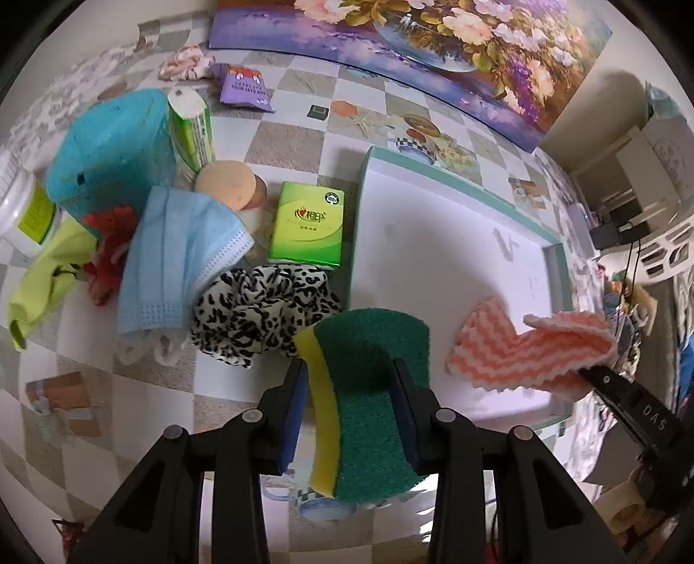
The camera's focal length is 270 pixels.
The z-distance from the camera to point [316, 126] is 22.5 cm.
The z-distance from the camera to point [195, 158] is 16.4 cm.
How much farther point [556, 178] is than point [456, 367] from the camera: 19.6 cm.
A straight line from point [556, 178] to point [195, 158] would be 64.3 cm long.
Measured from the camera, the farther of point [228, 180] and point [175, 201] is point [228, 180].
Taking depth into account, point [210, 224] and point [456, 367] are 21.1 cm apart.
